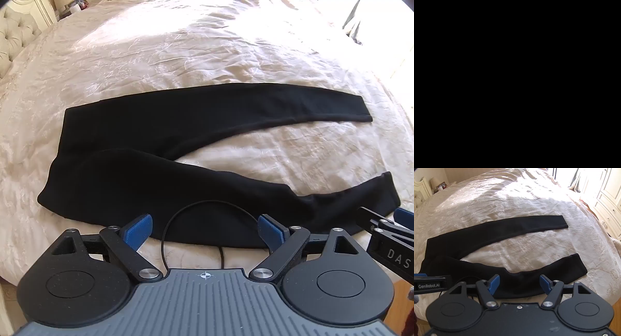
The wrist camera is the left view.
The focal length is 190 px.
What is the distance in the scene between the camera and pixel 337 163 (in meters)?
0.35

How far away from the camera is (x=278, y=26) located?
1.894ft

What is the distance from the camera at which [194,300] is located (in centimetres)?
4.9

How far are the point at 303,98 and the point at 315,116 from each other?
0.06 meters

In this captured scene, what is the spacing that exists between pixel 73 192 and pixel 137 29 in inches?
27.57

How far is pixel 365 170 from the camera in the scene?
0.34 m

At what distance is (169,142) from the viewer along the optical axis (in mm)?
391

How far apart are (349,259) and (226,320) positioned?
57mm

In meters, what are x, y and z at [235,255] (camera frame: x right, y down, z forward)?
(0.049, 0.138, 0.297)

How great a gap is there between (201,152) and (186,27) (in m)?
0.54

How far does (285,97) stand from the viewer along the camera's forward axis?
0.42 metres

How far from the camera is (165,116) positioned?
0.41 m

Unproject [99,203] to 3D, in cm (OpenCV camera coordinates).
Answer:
(-21.0, 6.0, 33.7)

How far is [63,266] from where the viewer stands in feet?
0.18

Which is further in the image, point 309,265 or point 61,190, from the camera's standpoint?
point 61,190

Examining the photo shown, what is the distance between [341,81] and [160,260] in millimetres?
687

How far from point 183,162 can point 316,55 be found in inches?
23.46

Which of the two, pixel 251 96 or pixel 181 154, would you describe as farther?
pixel 251 96

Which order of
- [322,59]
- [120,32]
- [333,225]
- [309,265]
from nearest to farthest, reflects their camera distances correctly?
[309,265] → [333,225] → [322,59] → [120,32]

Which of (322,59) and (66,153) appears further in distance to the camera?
(322,59)

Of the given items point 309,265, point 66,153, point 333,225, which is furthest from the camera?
point 66,153

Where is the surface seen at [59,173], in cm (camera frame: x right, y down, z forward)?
(-35.7, 0.1, 37.0)

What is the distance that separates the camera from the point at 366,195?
0.964 ft
